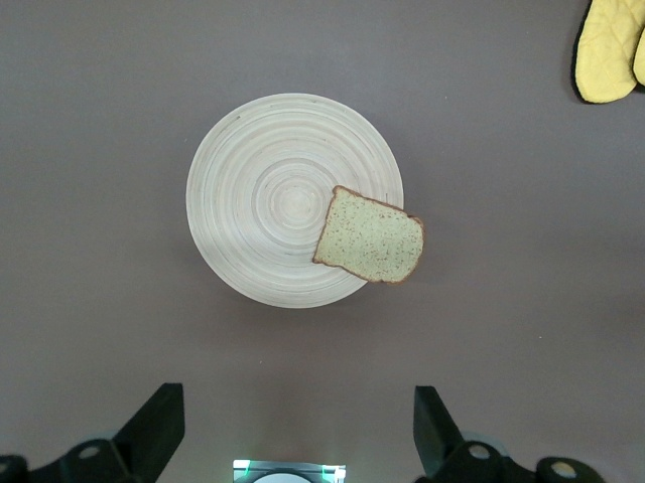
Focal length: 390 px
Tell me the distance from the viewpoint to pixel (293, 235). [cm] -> 58 centimetres
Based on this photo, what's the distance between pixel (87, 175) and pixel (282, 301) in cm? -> 34 centimetres
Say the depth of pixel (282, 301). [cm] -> 59 centimetres
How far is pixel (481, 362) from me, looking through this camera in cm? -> 65 centimetres
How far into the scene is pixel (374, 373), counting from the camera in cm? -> 65 centimetres
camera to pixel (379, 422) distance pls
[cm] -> 67 centimetres
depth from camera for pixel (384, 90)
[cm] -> 55 centimetres
